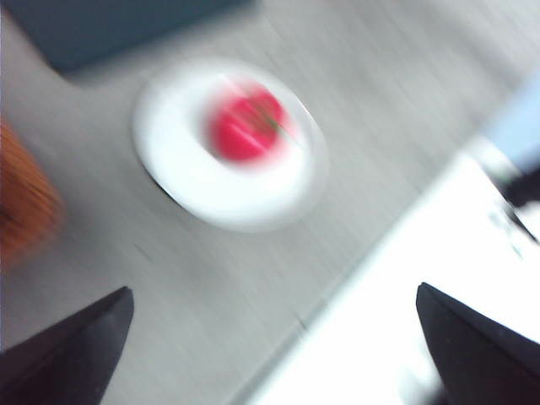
- front-most of the tomato located at column 244, row 126, the surface at column 409, row 116: the tomato located at column 244, row 126
- further back: the surface at column 209, row 72 or the surface at column 96, row 278: the surface at column 209, row 72
- front-most of the surface at column 76, row 388, the surface at column 375, row 348: the surface at column 76, row 388
- distance from camera to the surface at column 205, row 73: 41.5 cm
- the surface at column 175, row 197 distance from viewpoint: 36.0 cm
- the tomato located at column 244, row 126 / the surface at column 375, row 348 distance: 25.1 cm
